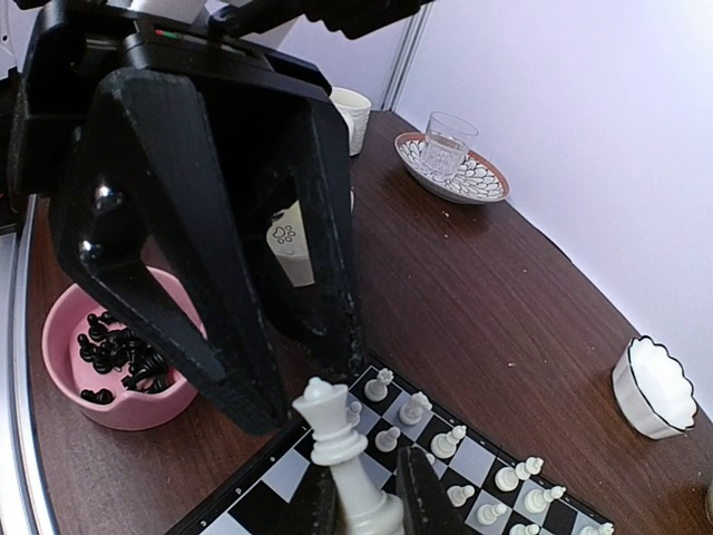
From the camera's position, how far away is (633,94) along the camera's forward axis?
436 mm

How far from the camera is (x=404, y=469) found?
3.13 inches

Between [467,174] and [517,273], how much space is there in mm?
237

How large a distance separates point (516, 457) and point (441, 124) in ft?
1.544

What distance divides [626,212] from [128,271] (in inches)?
24.77

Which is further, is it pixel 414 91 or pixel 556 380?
pixel 414 91

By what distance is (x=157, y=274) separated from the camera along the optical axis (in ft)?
0.891

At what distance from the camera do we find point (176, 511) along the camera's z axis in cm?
18.5

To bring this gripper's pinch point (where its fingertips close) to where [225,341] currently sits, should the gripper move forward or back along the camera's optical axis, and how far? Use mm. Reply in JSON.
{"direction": "back", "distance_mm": 20}

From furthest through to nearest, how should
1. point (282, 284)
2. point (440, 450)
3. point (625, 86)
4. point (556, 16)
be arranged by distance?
point (556, 16) → point (625, 86) → point (440, 450) → point (282, 284)

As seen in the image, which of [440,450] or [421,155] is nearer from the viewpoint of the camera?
[440,450]

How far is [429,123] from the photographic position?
568 millimetres

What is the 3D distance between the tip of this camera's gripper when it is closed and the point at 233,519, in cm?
15.5

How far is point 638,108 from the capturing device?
0.436m

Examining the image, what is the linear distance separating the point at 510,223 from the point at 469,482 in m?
0.442

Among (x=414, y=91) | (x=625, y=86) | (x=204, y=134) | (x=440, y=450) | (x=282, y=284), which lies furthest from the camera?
(x=414, y=91)

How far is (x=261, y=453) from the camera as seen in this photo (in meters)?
0.220

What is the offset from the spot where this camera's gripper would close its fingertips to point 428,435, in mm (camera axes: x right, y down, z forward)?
(48, 74, 170)

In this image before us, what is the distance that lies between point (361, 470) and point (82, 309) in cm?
27.9

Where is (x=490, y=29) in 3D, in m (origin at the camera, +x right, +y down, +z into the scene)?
(0.248, -0.452, 0.603)

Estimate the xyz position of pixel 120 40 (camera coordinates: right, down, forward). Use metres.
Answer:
(-0.057, -0.053, 0.066)

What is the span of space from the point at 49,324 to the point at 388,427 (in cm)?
26.1

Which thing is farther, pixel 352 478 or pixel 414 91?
pixel 414 91

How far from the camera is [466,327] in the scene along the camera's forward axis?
381mm

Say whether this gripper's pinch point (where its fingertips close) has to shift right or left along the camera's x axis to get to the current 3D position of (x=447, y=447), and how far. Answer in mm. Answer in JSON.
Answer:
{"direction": "right", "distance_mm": 60}

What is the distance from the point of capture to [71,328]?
23.1 centimetres

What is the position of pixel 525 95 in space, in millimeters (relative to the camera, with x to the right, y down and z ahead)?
(293, -303, 590)
